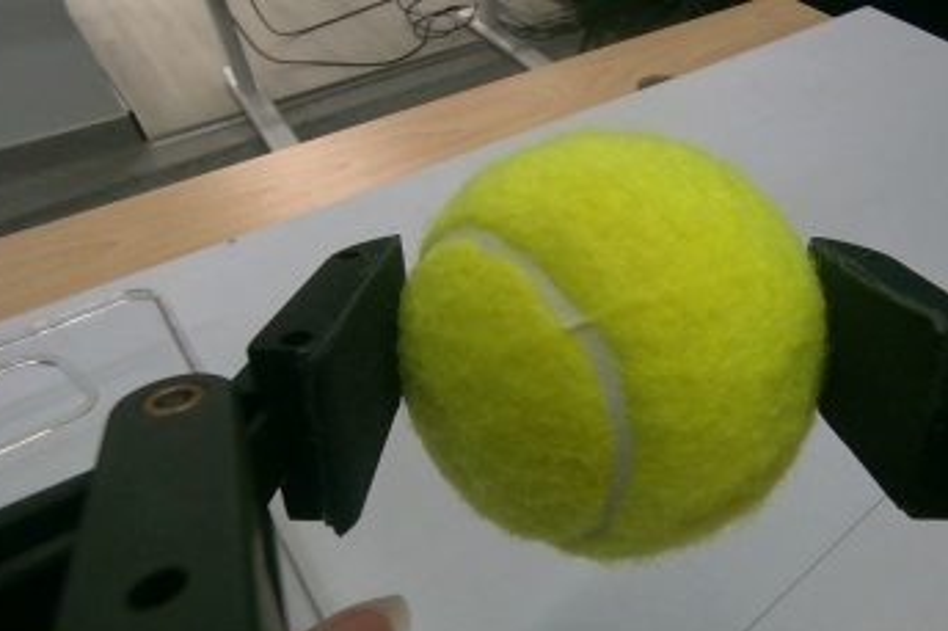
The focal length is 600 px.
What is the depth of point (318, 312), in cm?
8.3
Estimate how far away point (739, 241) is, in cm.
8.7
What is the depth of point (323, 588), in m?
0.206
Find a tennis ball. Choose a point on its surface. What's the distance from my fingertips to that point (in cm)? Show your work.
Where the fingertips would meet: pixel (590, 304), depth ≈ 10.8 cm
Tennis ball: pixel (610, 315), depth ≈ 7.9 cm
Forward = object depth − fingertip depth = 7.9 − 10.8 = -2.9 cm
Right of the fingertips ≈ 0.1 cm
Down from the fingertips ≈ 0.3 cm
Total distance = √(forward² + right² + down²) = √((-2.9)² + 0.1² + 0.3²) = 2.9 cm
